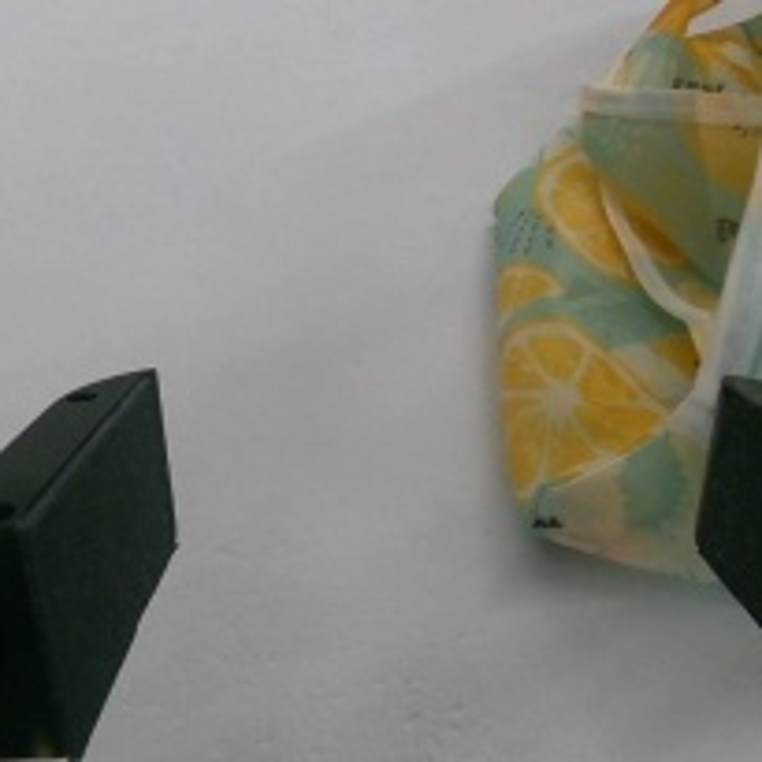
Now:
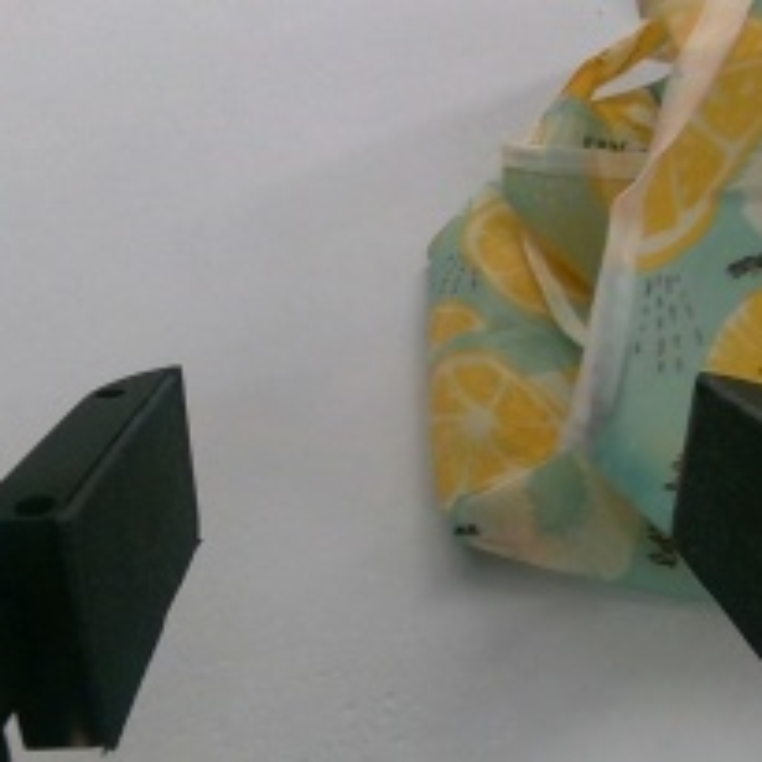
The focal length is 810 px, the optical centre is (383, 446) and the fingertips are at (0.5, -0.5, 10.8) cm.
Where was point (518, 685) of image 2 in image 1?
[604, 698]
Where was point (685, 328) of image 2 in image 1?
out of view
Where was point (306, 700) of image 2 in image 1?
[363, 710]
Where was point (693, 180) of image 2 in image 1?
out of view
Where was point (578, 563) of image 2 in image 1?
[672, 562]
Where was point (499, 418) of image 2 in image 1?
[583, 395]
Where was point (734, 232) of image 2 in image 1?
out of view
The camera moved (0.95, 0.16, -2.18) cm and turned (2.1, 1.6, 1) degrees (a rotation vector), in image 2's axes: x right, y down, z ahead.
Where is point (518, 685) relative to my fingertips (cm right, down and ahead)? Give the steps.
In image 1: (604, 698)
Lens distortion: small
With the camera's turn undone = (604, 698) rotated by (-2.1, -1.6, -1) degrees = (587, 725)
Disparity in x = 587 - 518 = 69 px
Pixels from centre = 587 - 383 = 204 px
Depth = (focal length * move right - pixels from centre * move ahead) / disparity = (810 * 0.95 - 204 * (-2.18)) / 69 = (769.5 - (-444.72)) / 69 = 1214.22 / 69 = 17.6 cm
Right of the camera = (x - centre x) * depth / focal length = (518 - 383) * 17.6 / 810 = 2.9 cm
Down from the camera = (y - centre y) * depth / focal length = (685 - 446) * 17.6 / 810 = 5.2 cm
From the fingertips = (right, down, depth) - fingertips = (2.9, 5.2, 17.6) - (0.5, -0.5, 10.8) = (2.4, 5.7, 6.8) cm
Between the fingers? no
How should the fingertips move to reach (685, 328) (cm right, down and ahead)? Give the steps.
In image 1: out of view, so can't triangulate
Depth by eye ~ 14.6 cm
Right of the camera = (x - centre x) * depth / focal length = (685 - 383) * 14.6 / 810 = 5.4 cm
Down from the camera = (y - centre y) * depth / focal length = (328 - 446) * 14.6 / 810 = -2.1 cm
From the fingertips = (right, down, depth) - fingertips = (5.4, -2.1, 14.6) - (0.5, -0.5, 10.8) = (4.9, -1.6, 3.8) cm
Between the fingers? no
